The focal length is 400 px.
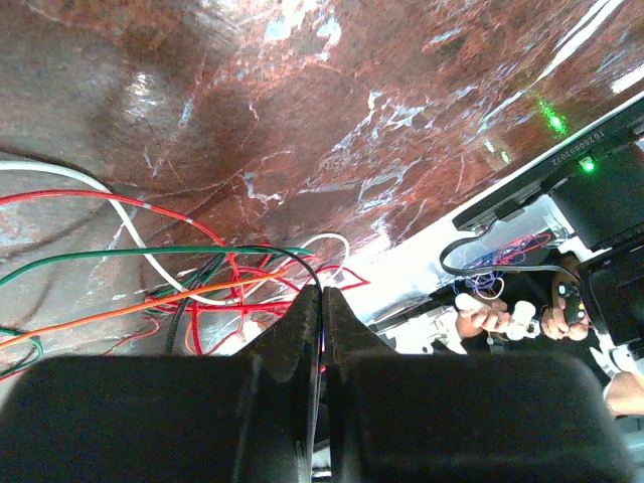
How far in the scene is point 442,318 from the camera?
120.9 centimetres

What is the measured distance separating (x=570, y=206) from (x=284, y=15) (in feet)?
0.840

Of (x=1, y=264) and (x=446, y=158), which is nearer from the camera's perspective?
(x=1, y=264)

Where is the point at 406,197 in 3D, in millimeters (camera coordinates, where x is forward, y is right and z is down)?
(228, 47, -27)

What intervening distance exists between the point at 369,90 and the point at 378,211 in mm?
113

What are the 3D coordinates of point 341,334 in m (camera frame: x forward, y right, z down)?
(0.092, 0.004, 0.021)

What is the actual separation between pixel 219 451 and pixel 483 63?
144 mm

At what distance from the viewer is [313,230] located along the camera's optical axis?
0.692 ft

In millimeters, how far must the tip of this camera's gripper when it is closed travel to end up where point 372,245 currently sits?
149

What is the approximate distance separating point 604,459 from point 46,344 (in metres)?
0.231

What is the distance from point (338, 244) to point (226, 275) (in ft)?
0.241

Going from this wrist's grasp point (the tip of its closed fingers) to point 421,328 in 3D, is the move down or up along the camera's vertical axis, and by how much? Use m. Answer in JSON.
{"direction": "down", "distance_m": 0.237}

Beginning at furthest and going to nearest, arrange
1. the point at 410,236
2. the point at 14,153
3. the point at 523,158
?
the point at 410,236 > the point at 523,158 > the point at 14,153

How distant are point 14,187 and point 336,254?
0.641 ft

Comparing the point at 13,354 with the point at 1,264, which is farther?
the point at 13,354

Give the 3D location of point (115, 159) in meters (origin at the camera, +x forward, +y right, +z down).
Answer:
(0.101, -0.054, -0.022)

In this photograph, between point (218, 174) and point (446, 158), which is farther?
point (446, 158)

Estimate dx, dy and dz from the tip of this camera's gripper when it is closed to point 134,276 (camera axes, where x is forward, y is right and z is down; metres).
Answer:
(0.018, -0.075, -0.004)

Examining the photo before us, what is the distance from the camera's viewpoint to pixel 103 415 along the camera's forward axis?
30 mm

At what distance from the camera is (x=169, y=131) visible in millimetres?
101

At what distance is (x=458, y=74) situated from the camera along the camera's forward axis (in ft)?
0.439

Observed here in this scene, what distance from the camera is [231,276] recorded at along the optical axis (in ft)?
0.719

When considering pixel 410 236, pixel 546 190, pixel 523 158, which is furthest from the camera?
pixel 410 236

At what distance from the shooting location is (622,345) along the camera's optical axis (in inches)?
9.00

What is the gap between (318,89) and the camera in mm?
110

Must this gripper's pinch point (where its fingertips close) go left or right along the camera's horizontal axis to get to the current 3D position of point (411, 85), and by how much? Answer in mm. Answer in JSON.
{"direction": "right", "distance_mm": 34}

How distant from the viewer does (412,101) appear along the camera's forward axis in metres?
0.136
